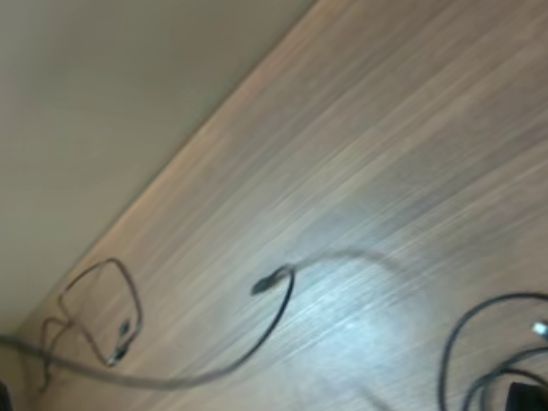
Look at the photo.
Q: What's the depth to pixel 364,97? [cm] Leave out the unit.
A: 46.3
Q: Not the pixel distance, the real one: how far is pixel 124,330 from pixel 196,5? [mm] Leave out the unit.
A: 461
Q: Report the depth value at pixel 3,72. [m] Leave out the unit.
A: 0.421
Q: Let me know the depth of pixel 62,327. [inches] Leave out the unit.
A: 32.8
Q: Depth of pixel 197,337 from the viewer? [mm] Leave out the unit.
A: 612
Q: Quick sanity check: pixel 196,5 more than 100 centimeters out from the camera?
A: No.
